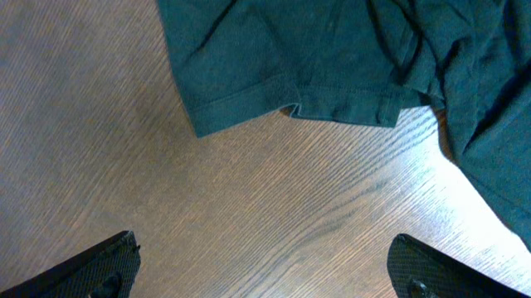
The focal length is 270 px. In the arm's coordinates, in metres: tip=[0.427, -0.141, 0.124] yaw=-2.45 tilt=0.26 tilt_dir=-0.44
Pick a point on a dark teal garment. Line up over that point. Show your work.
Dark teal garment: at (351, 60)
Spot straight below the gripper: (282, 160)
Offset right in the image ≈ 0.049 m
Offset up in the image ≈ 0.078 m
Image right, in the arm's axes = (cos(yaw), sin(yaw)) = (cos(-2.45), sin(-2.45)) = (-0.770, -0.638)
Image up, in the arm's axes = (-sin(yaw), cos(yaw)) = (0.638, -0.770)
Move = offset right × image right + offset up × image up = 0.049 × (-0.770, -0.638) + 0.078 × (0.638, -0.770) = (0.012, -0.091) m
New position = tip + move = (0.427, -0.141) + (0.012, -0.091) = (0.439, -0.232) m
Length of the move = √(0.012² + (-0.091)²) = 0.092 m
Lined up already (within 0.02 m)? 0.092 ≥ 0.02, so no
